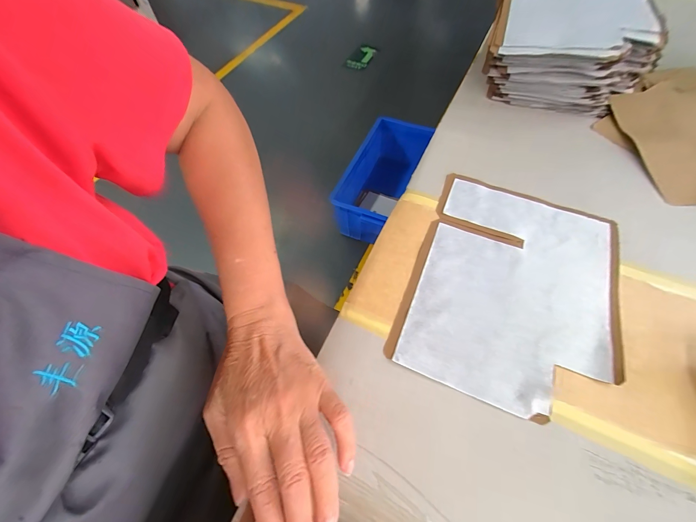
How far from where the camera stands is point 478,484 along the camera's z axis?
229 mm

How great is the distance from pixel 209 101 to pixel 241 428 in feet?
0.877

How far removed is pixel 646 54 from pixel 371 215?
726 millimetres

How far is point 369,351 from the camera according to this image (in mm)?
280

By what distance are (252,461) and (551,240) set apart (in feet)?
1.145

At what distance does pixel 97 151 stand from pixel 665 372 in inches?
18.03

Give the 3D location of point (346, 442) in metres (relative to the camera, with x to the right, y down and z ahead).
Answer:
(-0.001, 0.130, 0.221)

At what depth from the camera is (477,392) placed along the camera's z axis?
26.1cm

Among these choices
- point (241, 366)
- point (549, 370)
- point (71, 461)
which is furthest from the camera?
point (549, 370)

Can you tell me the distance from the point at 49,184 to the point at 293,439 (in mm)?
202

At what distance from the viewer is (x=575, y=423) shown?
0.816 feet

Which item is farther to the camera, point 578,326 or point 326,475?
point 578,326

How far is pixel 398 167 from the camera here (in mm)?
1470

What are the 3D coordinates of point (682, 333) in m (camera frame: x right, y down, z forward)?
(0.308, 0.067, 0.284)

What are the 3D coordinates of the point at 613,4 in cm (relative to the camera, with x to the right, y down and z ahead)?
(41.5, -40.0, 48.1)

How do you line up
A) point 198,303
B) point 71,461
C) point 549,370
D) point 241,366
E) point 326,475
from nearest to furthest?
1. point 71,461
2. point 326,475
3. point 241,366
4. point 549,370
5. point 198,303

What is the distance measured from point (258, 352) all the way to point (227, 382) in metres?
0.029

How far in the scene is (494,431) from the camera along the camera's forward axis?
0.246 m

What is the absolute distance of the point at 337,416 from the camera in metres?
0.220

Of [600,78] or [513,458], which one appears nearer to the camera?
[513,458]

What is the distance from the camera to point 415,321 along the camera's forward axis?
0.293 m

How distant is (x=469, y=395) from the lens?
259 millimetres

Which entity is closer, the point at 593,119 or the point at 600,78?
the point at 600,78
